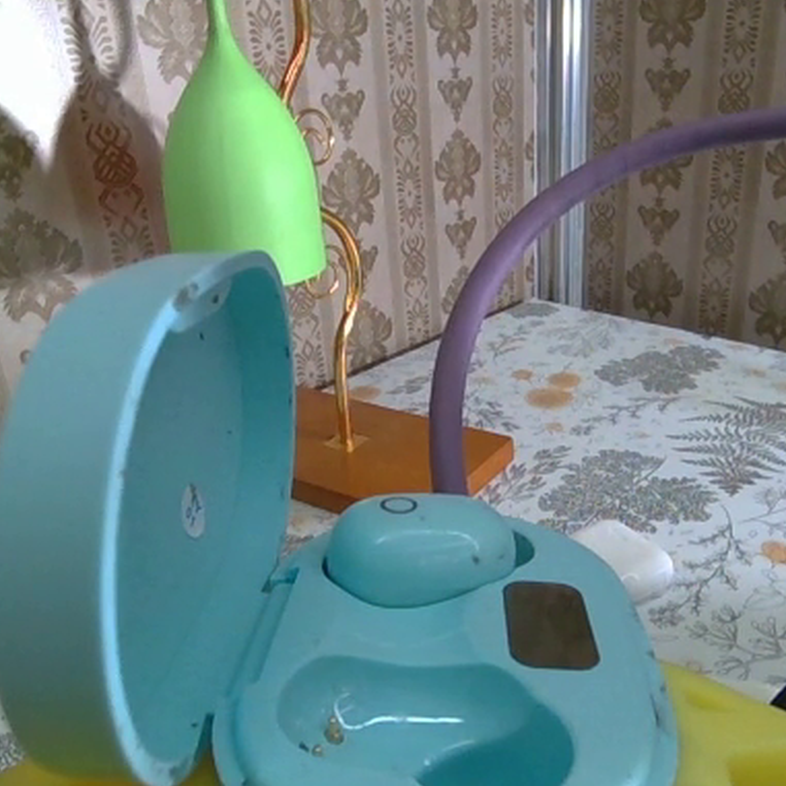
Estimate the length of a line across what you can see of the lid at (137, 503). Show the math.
True span ~ 4.0 cm
Opposite edges: (101, 775), (171, 256)
Span in the image = sqrt((171 - 101)**2 + (775 - 256)**2) = 524 px
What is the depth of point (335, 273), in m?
0.710
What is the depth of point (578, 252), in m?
0.921
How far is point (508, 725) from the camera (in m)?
0.068
